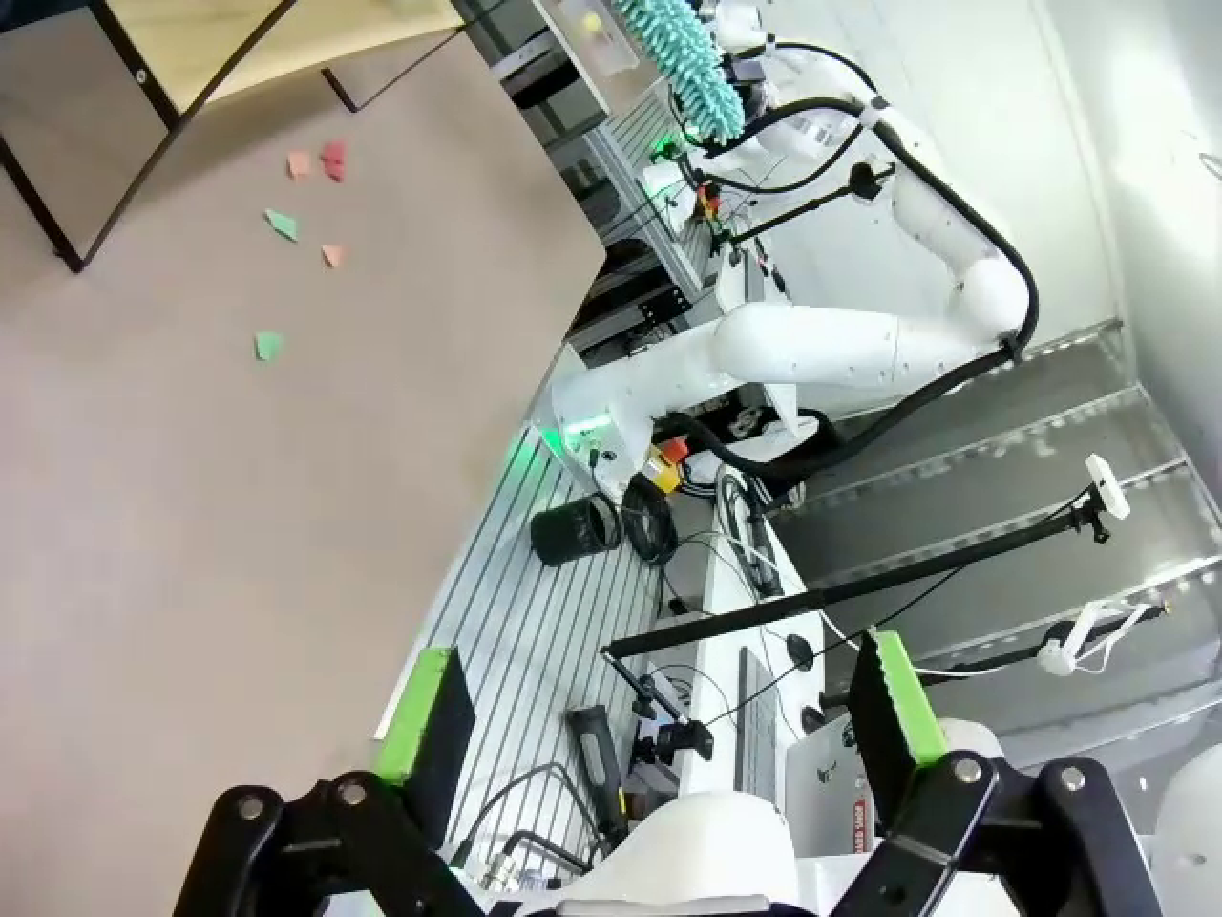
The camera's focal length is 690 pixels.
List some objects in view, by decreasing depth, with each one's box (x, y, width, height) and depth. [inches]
- black cup: [531, 493, 91, 74], 37.0 in
- black handheld tool: [565, 705, 63, 141], 33.8 in
- orange paper scrap: [288, 151, 23, 29], 21.8 in
- white webcam: [1085, 453, 45, 67], 21.3 in
- green paper scrap: [265, 208, 33, 35], 20.7 in
- green paper scrap: [254, 331, 29, 30], 18.9 in

